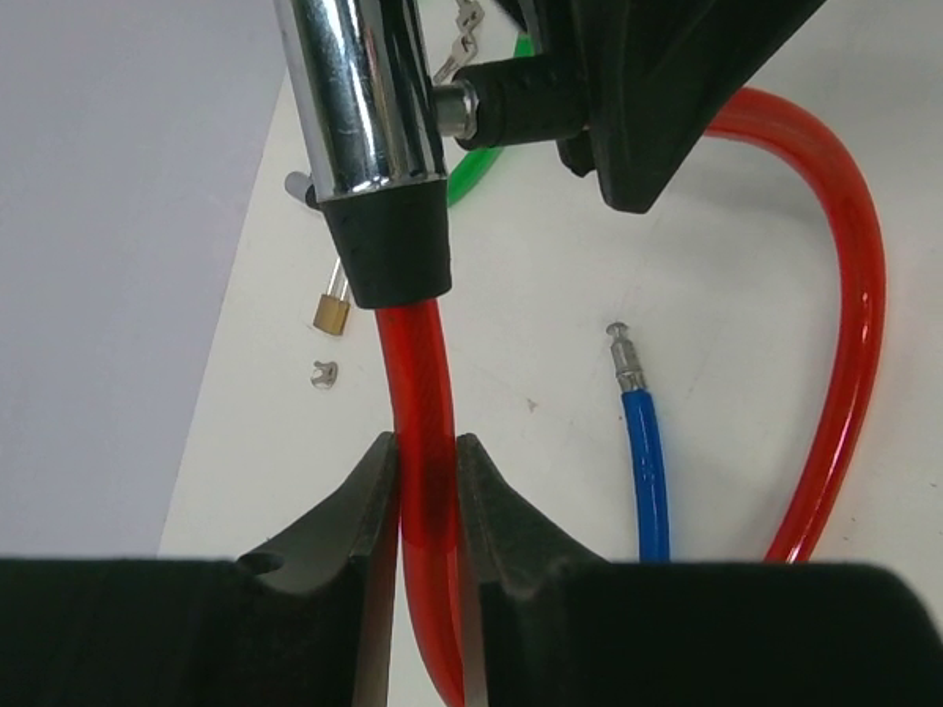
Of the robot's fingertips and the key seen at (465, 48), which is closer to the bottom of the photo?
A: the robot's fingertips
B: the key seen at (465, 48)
A

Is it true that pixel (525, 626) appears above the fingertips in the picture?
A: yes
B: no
B

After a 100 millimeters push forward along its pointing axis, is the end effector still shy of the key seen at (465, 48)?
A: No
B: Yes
B

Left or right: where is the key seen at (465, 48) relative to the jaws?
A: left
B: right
B

